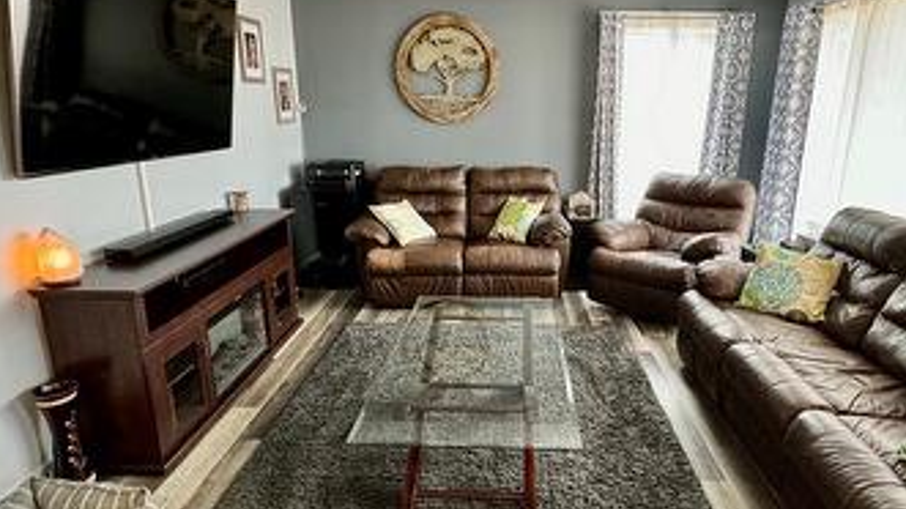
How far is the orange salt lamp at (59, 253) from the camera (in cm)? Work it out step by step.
Endpoints: (50, 229), (50, 286)
True size ≈ 20.9 cm
Size in pixels = 286 − 229 = 57 px
Focal length ≈ 550 px
Distance = focal length × true size ÷ size in pixels = 550 × 20.9 ÷ 57 = 201.7 cm
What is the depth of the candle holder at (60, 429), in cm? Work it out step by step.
Endpoints: (55, 379), (75, 481)
True size ≈ 38.5 cm
Size in pixels = √((75 − 55)² + (481 − 379)²) = 104 px
Distance = focal length × true size ÷ size in pixels = 550 × 38.5 ÷ 104 = 203.6 cm
